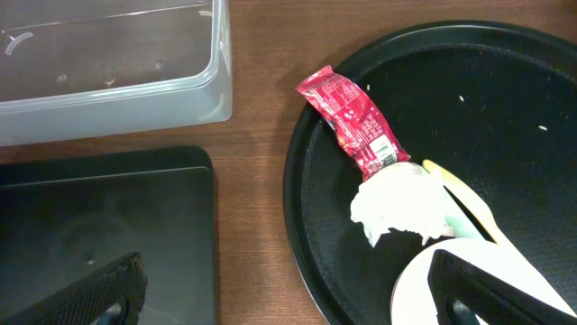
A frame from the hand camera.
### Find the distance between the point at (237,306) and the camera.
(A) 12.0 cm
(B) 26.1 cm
B

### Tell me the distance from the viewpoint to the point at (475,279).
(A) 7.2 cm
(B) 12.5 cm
A

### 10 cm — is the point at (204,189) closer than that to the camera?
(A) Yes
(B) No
B

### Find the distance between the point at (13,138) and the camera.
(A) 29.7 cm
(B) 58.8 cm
A

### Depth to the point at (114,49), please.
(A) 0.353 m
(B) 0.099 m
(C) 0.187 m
A

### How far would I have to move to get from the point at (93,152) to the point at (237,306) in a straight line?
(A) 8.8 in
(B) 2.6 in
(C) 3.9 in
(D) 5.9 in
A

